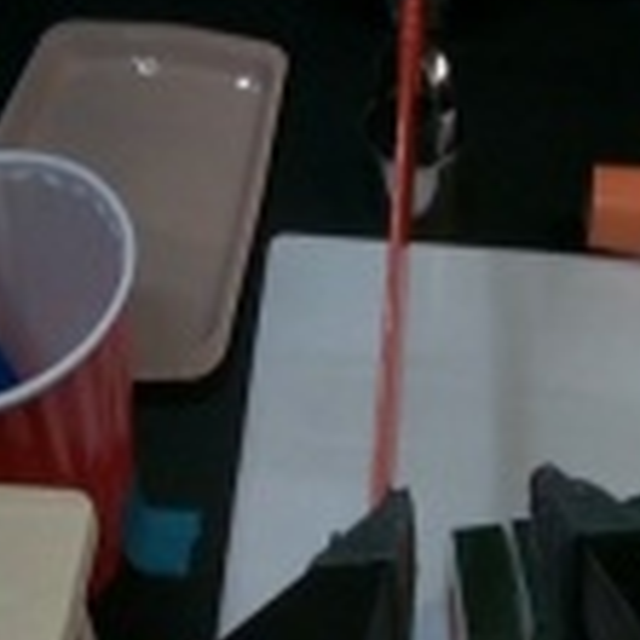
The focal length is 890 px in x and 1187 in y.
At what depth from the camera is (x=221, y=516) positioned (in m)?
0.38

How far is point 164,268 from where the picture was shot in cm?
46.6

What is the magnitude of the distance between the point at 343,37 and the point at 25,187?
0.957 feet

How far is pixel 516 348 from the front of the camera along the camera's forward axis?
43.4 centimetres

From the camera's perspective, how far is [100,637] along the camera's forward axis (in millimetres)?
352

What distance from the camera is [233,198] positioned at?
494mm

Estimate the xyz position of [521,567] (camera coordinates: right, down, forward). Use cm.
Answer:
(7.5, 6.9, 32.1)

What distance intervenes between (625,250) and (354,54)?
206 millimetres

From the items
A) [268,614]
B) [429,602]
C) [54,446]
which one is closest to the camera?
[268,614]

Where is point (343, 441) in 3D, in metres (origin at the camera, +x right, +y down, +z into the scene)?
(0.011, 0.041, 0.403)

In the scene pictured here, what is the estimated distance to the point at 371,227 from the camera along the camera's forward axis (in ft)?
1.59

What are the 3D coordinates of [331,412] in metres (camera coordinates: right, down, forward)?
(0.006, 0.032, 0.412)

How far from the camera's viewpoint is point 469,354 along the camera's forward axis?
43.2cm

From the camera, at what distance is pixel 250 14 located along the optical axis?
23.96 inches

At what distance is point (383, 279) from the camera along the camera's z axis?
1.518ft

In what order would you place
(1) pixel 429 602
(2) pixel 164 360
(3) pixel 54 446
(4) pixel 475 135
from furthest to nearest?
(4) pixel 475 135 → (2) pixel 164 360 → (1) pixel 429 602 → (3) pixel 54 446

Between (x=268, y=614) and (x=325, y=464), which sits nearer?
(x=268, y=614)

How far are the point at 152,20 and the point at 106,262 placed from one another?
301 mm

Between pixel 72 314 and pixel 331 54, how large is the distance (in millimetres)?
275

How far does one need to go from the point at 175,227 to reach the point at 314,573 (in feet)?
1.25

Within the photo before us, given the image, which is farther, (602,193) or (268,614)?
(602,193)

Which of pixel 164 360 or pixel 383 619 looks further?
pixel 164 360

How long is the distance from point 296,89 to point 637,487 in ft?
0.93
